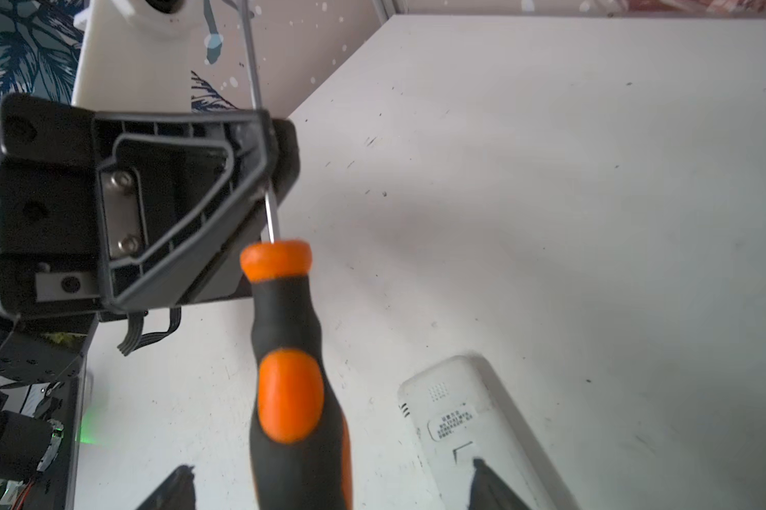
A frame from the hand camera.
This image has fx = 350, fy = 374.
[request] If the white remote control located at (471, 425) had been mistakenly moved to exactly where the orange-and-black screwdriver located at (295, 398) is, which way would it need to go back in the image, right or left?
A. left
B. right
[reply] B
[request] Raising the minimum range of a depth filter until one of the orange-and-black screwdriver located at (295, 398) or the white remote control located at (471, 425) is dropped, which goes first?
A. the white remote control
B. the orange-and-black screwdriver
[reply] B
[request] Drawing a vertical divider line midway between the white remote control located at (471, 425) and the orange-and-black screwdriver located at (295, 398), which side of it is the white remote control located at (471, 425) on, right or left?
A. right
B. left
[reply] A
